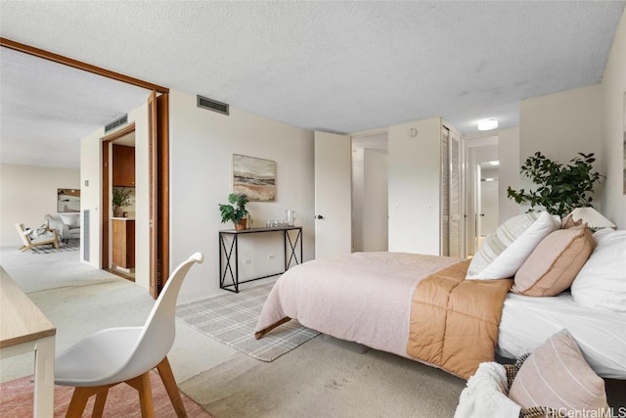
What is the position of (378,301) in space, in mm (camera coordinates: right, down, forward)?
(393, 556, 1809)

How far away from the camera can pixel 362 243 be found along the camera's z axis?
6617 millimetres

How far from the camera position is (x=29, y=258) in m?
6.14

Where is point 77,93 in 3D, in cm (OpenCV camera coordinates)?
(-279, -137, 355)

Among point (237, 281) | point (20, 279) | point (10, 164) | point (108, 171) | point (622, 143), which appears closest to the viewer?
point (622, 143)

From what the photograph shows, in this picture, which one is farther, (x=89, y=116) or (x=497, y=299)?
(x=89, y=116)

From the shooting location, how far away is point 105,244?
16.8ft

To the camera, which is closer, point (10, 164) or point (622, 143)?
point (622, 143)

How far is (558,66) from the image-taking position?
2.86 meters

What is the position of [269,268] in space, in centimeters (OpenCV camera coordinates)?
(-67, 92, 461)

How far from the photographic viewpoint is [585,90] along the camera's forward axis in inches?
132

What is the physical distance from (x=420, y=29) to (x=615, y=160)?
190 cm

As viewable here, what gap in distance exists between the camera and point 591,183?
3053 millimetres

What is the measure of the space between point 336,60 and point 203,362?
268cm

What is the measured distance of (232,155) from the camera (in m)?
4.09

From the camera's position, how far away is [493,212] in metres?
9.01

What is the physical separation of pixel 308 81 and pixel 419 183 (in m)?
2.44

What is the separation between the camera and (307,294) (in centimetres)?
215

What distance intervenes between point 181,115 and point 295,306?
2676 mm

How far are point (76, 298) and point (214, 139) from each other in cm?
246

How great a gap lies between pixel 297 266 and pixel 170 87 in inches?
101

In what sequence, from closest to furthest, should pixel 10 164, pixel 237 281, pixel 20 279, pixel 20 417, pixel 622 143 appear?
1. pixel 20 417
2. pixel 622 143
3. pixel 237 281
4. pixel 20 279
5. pixel 10 164

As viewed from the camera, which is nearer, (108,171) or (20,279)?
(20,279)
